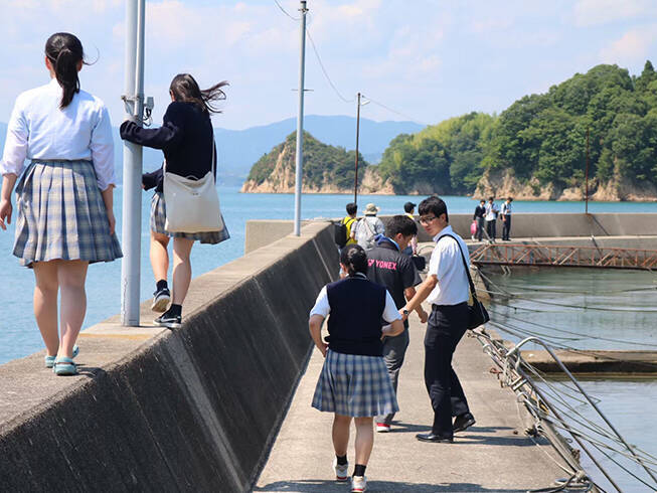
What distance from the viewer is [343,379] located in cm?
598

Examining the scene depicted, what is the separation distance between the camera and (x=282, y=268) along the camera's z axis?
12598 millimetres

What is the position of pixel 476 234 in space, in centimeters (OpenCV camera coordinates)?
(589, -46, 3929)

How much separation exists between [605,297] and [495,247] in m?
4.40

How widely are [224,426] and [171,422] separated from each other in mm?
1170

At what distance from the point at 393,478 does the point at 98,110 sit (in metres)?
3.40

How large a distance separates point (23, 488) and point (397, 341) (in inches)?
207

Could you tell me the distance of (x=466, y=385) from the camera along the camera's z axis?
1047cm

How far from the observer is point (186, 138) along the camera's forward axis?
5.98 metres

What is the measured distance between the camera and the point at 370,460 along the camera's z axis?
721cm

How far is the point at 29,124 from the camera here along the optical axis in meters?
4.57

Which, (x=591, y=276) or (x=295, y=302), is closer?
(x=295, y=302)

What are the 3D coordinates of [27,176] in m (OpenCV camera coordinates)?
(-1.40, -0.33, 4.58)

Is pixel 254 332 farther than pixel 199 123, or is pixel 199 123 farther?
pixel 254 332

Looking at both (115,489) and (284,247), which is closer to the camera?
(115,489)

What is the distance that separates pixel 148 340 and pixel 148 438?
3.36ft

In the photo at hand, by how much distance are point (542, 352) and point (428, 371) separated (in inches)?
355

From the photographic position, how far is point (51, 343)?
4.80m

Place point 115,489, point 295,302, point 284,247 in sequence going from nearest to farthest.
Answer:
point 115,489 < point 295,302 < point 284,247

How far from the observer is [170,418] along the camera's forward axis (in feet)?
16.4

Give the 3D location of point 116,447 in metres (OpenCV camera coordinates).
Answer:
(-0.89, 0.84, 4.12)

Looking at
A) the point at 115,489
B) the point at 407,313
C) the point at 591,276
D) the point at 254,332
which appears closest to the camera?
the point at 115,489

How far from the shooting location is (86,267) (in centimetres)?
470
